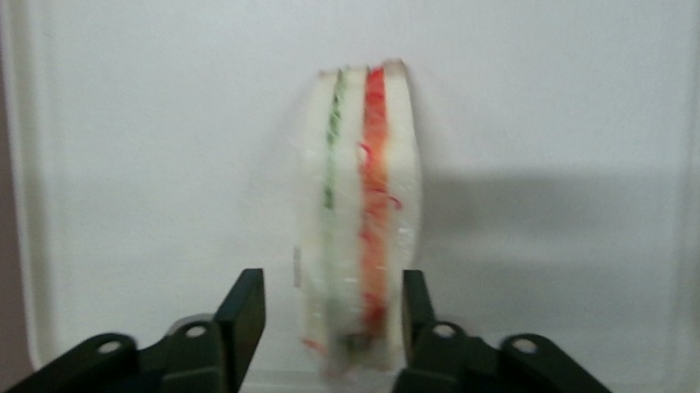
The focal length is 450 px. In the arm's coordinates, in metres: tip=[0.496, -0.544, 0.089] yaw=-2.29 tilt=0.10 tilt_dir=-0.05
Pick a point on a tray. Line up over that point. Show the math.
Tray: at (574, 35)
Spot straight below the gripper: (342, 266)
Offset right in the image ≈ 0.116 m
Offset up in the image ≈ 0.103 m
Image right, in the arm's axes = (cos(yaw), sin(yaw)) = (cos(-2.29), sin(-2.29)) = (-0.659, -0.752)
Image up, in the arm's axes = (-sin(yaw), cos(yaw)) = (0.752, -0.659)
Move = offset right × image right + offset up × image up = 0.116 × (-0.659, -0.752) + 0.103 × (0.752, -0.659) = (0.001, -0.155) m
New position = tip + move = (0.496, -0.544) + (0.001, -0.155) = (0.497, -0.699) m
Length of the move = √(0.001² + (-0.155)²) = 0.155 m
Lined up before the move (within 0.02 m)? 0.155 ≥ 0.02, so no
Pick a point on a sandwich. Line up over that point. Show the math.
Sandwich: at (355, 210)
Spot straight below the gripper: (342, 266)
Offset right in the image ≈ 0.006 m
Offset up in the image ≈ 0.024 m
Image right, in the arm's axes = (cos(yaw), sin(yaw)) = (cos(-2.29), sin(-2.29)) = (-0.659, -0.752)
Image up, in the arm's axes = (-sin(yaw), cos(yaw)) = (0.752, -0.659)
Move = offset right × image right + offset up × image up = 0.006 × (-0.659, -0.752) + 0.024 × (0.752, -0.659) = (0.014, -0.020) m
New position = tip + move = (0.496, -0.544) + (0.014, -0.020) = (0.510, -0.564) m
Length of the move = √(0.014² + (-0.020)²) = 0.024 m
Lined up before the move (within 0.02 m)? 0.024 ≥ 0.02, so no
